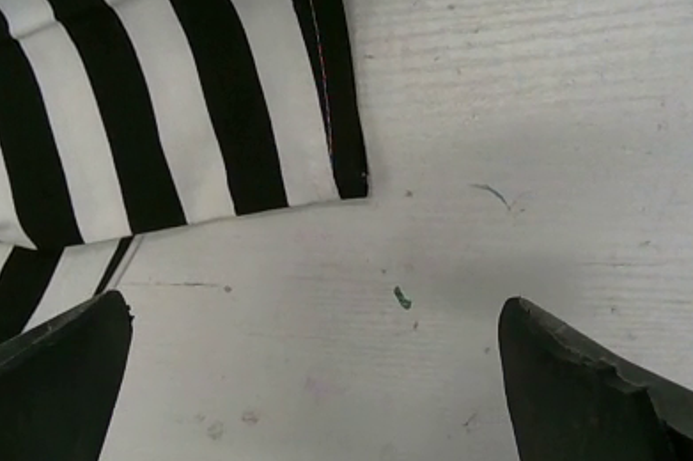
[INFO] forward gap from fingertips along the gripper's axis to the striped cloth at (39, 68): 0.111m.
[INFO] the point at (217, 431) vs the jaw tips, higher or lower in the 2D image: Lower.
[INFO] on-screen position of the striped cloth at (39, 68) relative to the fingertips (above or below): Above.
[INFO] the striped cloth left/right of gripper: Left.
